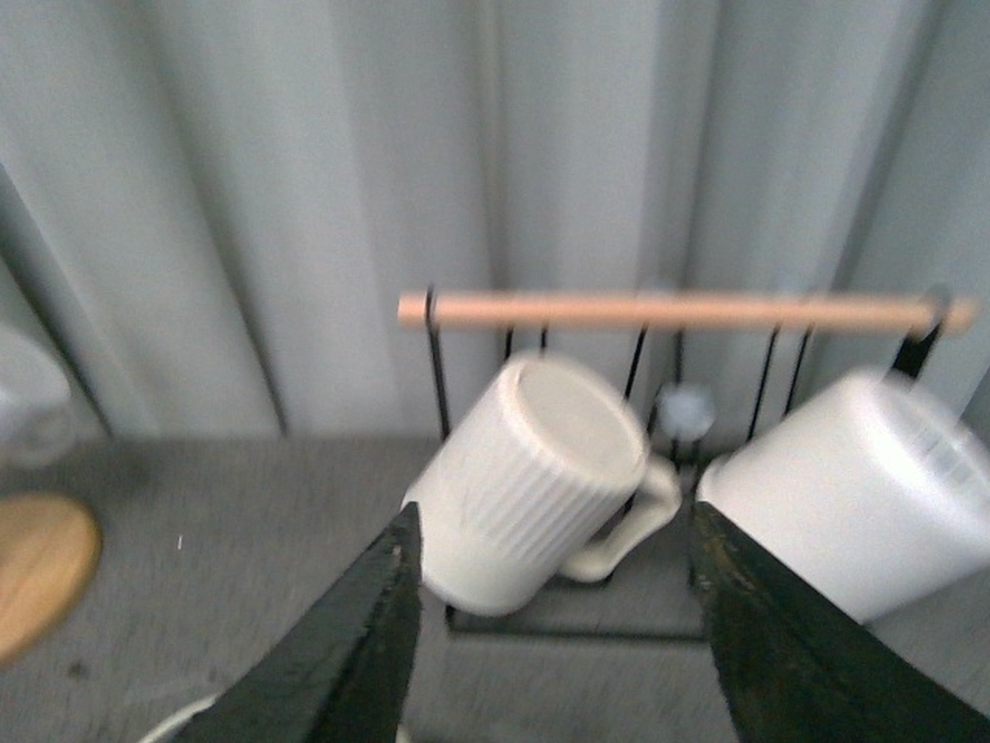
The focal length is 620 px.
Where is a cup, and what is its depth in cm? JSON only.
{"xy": [548, 455], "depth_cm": 22.8}
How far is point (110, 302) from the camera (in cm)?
39.1
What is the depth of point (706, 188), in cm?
39.0
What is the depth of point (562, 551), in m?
0.262
